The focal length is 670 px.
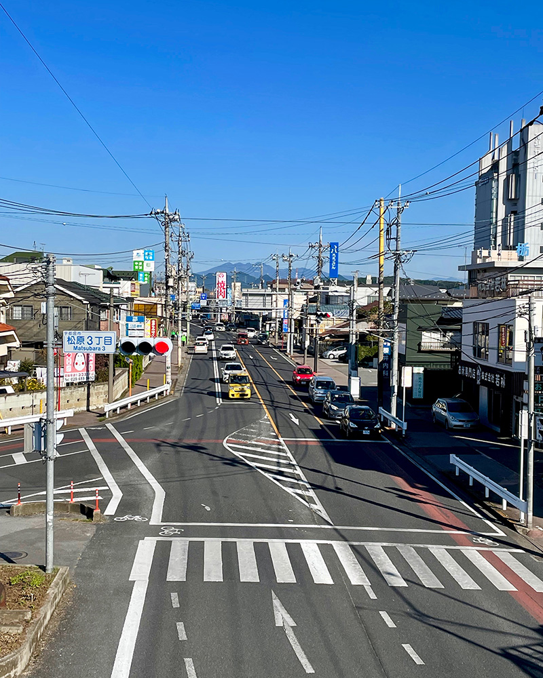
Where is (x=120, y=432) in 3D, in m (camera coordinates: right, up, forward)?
(-7.61, -4.74, 33.91)

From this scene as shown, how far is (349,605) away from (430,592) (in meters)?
1.98

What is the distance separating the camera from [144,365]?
68.3 meters

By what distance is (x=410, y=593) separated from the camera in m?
13.7

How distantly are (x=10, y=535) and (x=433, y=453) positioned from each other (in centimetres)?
1863

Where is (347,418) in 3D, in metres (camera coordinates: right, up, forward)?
(3.78, -3.98, 33.62)

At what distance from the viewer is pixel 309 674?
1011 cm

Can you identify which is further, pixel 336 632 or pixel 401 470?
pixel 401 470

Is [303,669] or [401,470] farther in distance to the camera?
[401,470]

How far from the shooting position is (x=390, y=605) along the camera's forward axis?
13.0 meters

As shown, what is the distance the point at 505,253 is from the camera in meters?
69.2

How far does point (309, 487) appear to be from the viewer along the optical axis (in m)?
22.9

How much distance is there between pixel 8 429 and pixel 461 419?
23.0 metres

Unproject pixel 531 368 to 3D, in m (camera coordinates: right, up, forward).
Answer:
(7.47, -0.85, 19.38)

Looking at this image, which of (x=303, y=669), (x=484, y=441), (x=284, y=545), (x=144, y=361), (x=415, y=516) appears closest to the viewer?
(x=303, y=669)

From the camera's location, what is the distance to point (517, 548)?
17.2 m

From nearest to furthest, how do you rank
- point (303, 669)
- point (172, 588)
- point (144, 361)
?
point (303, 669) → point (172, 588) → point (144, 361)

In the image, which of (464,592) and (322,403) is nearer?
(464,592)

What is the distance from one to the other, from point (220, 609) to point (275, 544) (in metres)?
4.31

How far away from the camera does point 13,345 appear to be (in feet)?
156

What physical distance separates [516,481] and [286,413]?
19423mm

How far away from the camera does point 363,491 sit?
22703 millimetres

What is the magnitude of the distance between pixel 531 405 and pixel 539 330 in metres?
14.4
